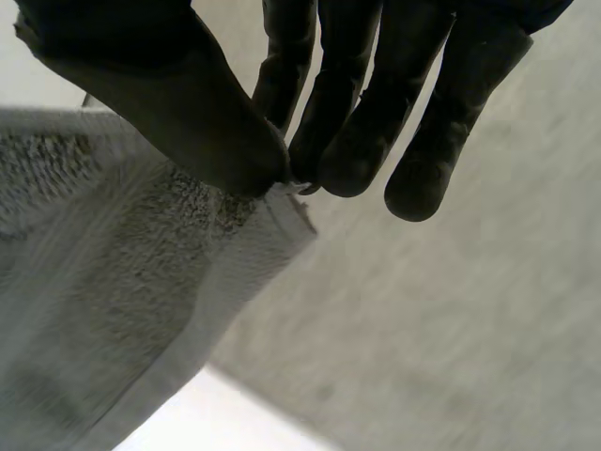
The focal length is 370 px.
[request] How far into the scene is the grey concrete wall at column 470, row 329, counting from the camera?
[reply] 54.8 cm
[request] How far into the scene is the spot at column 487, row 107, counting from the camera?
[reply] 56.3 cm
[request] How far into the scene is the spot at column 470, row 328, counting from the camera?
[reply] 54.8 cm
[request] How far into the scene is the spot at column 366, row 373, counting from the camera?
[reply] 59.2 cm
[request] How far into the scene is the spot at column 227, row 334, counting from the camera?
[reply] 68.4 cm
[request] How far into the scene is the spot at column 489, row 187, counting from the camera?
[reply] 55.5 cm
